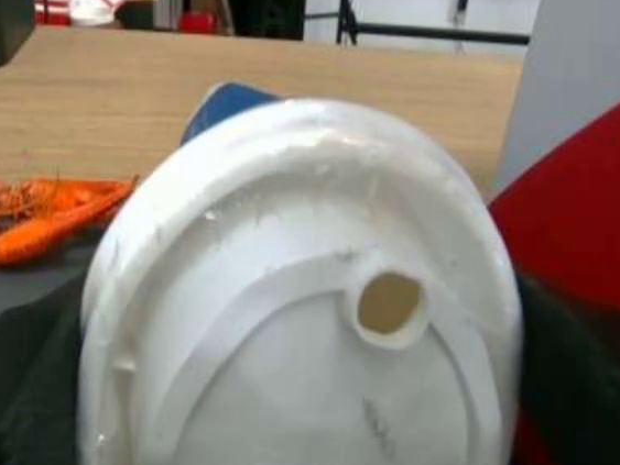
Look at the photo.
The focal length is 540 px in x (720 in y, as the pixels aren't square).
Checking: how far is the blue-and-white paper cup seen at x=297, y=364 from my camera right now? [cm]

Around 9.5 centimeters

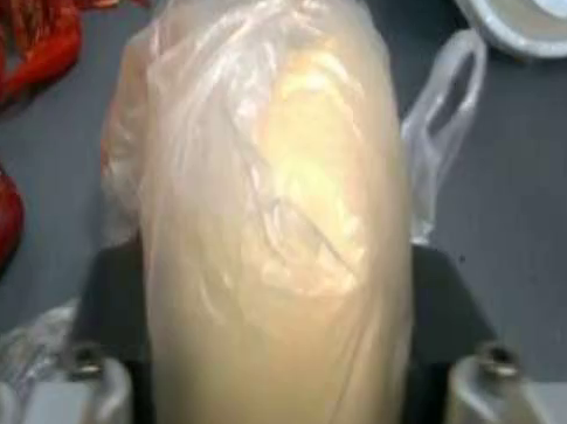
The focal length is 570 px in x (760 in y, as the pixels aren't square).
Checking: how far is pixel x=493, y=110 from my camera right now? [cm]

Around 19.2 centimeters

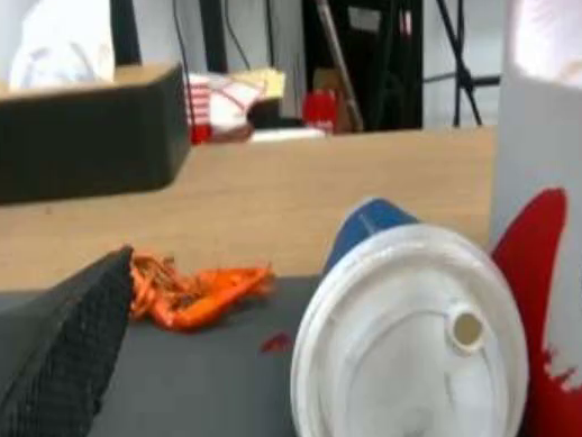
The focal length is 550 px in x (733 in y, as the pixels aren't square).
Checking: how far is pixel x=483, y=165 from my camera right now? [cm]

Around 49.5 centimeters

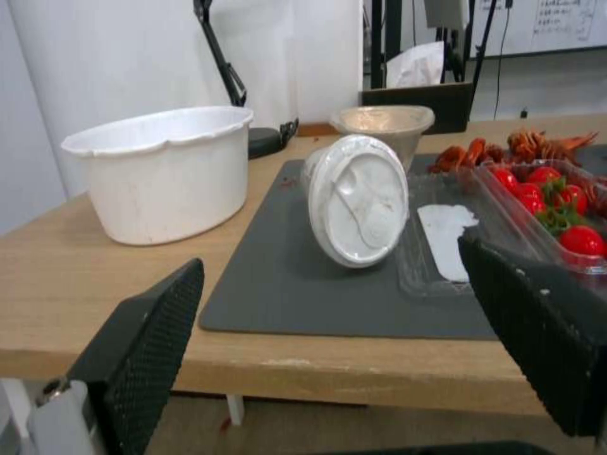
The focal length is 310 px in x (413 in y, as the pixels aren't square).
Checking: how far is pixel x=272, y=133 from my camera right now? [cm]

Around 67.2 centimeters

